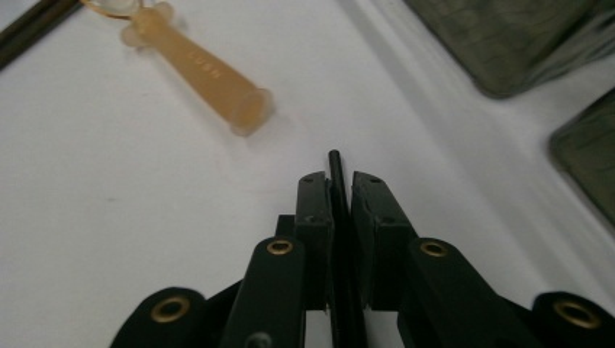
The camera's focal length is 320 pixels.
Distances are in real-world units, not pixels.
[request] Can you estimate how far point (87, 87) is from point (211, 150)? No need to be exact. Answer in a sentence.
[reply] The actual distance between point (211, 150) and point (87, 87) is close to 3 inches.
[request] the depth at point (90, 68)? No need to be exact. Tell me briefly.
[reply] The z-distance from the camera to point (90, 68) is 6 inches.
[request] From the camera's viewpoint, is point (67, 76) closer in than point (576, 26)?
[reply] no
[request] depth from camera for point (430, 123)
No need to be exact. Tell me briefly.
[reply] Point (430, 123) sits 5 inches from the camera.
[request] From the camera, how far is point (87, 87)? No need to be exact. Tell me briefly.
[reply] The z-distance from the camera to point (87, 87) is 5 inches.
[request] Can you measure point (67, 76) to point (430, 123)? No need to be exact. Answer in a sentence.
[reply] The direct distance between point (67, 76) and point (430, 123) works out to 6 inches.
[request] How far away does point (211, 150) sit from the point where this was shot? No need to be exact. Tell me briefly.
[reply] The distance between the lens and point (211, 150) is 5 inches.
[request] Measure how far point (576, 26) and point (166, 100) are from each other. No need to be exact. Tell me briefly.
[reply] Straight-line distance, point (576, 26) to point (166, 100): 6 inches.
